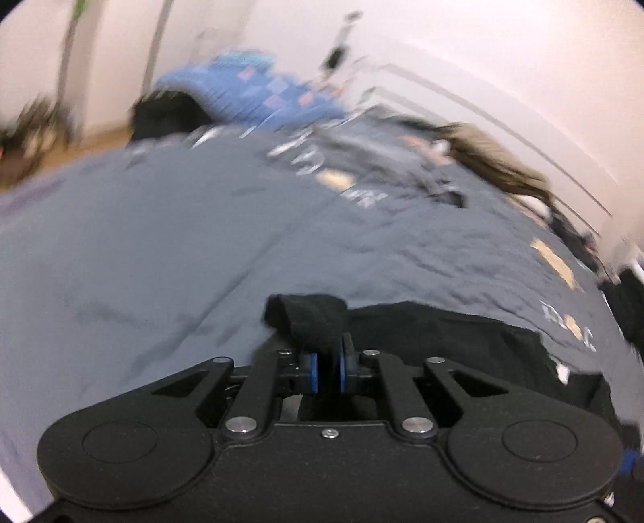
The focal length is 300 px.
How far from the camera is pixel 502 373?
0.829 ft

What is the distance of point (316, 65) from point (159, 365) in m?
2.00

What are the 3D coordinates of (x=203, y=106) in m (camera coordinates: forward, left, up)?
(0.649, 0.329, 0.409)

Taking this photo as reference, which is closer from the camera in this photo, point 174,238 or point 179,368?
point 179,368

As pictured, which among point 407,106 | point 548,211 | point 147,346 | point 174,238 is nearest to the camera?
point 147,346

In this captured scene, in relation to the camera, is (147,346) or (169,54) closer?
(147,346)

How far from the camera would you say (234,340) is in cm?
20.9

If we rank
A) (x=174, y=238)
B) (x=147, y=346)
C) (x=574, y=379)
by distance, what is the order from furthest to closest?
(x=574, y=379) > (x=174, y=238) > (x=147, y=346)

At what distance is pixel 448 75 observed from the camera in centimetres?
135.5

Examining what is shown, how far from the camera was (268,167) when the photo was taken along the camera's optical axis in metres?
0.44

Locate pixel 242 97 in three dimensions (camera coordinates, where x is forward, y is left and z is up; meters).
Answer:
(0.650, 0.222, 0.421)

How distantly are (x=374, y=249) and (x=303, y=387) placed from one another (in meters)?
0.29

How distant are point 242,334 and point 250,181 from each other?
0.25 metres

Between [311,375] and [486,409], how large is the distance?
6.0cm

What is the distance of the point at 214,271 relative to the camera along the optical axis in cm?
25.1

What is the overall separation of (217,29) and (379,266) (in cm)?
208.9

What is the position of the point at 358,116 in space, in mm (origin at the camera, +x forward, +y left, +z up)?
(1260, -123, 682)

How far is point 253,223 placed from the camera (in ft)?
1.07

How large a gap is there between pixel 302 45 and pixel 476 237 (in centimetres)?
179.6

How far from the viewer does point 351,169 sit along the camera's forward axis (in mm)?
554

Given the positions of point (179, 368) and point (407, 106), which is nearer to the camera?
point (179, 368)

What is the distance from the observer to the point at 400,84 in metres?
1.49

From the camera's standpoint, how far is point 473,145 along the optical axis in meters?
1.20
